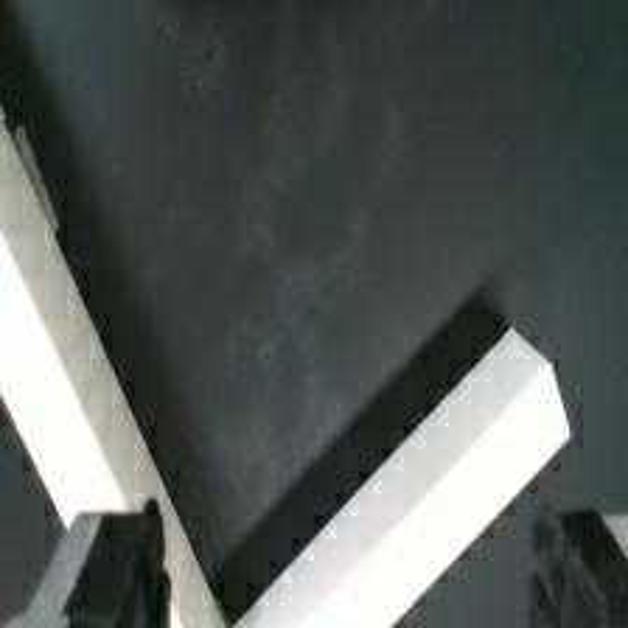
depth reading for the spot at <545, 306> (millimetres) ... 199
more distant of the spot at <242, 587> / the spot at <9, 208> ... spot at <242, 587>
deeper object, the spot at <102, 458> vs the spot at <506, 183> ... spot at <506, 183>
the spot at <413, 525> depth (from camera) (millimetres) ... 172
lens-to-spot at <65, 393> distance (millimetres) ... 152
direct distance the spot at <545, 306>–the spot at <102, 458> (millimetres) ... 185
